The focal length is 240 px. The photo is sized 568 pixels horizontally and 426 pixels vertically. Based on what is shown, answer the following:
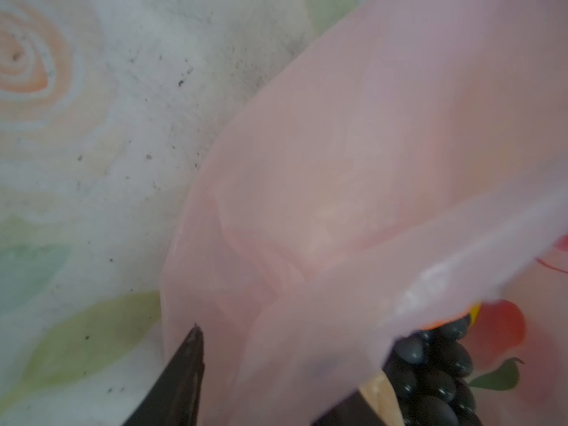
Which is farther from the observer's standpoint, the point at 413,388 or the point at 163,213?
the point at 413,388

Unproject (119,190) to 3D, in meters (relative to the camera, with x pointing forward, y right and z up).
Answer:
(0.092, -0.069, 0.009)

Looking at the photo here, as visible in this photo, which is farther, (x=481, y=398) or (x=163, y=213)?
(x=481, y=398)

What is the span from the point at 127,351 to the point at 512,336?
0.259 metres

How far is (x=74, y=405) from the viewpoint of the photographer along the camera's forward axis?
8.7 cm

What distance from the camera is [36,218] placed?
7.8cm

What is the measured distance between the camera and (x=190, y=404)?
2.62 inches

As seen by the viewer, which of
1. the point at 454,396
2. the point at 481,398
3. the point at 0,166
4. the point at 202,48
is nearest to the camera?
the point at 0,166

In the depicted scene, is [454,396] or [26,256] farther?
[454,396]

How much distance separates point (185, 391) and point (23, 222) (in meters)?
0.080

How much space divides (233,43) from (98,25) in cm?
5.9

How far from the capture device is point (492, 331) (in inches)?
8.18

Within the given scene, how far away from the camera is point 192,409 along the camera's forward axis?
68 millimetres

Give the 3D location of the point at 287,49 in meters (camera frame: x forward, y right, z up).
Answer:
(0.134, 0.001, 0.087)

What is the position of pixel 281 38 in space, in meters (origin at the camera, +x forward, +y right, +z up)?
(0.132, -0.002, 0.091)

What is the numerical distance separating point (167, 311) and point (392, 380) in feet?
0.474

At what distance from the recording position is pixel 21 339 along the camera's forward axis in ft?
0.253

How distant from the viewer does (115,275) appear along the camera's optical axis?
9.2 cm

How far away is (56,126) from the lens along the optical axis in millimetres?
80

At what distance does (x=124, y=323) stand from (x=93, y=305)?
0.014m

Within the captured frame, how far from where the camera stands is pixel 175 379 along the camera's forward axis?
6.4cm

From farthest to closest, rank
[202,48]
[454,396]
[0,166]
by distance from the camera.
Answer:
[454,396], [202,48], [0,166]

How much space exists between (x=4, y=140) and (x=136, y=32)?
2.50 inches
